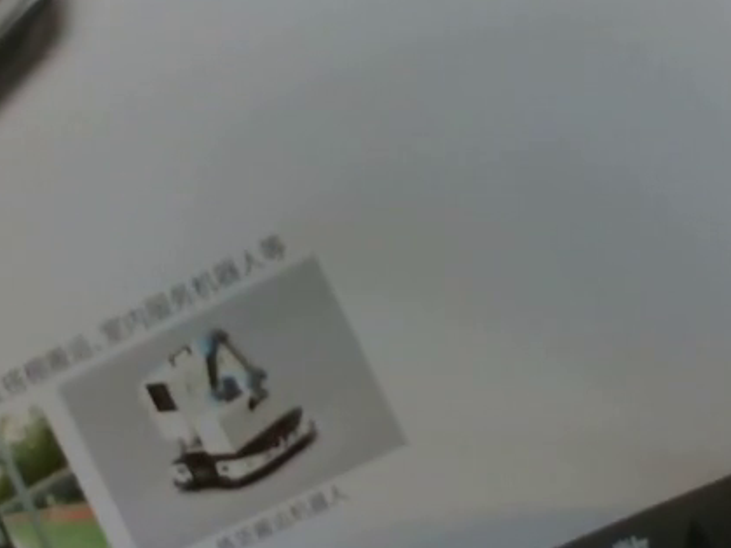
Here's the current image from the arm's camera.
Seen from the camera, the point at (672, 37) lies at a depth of 11.9cm.
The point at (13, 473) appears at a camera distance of 11.7cm.
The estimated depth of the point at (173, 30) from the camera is 12.2cm.
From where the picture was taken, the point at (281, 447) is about 11.5cm away.
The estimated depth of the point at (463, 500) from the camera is 11.3cm.
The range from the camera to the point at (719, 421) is 11.3cm.
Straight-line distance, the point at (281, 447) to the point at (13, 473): 3.0cm.
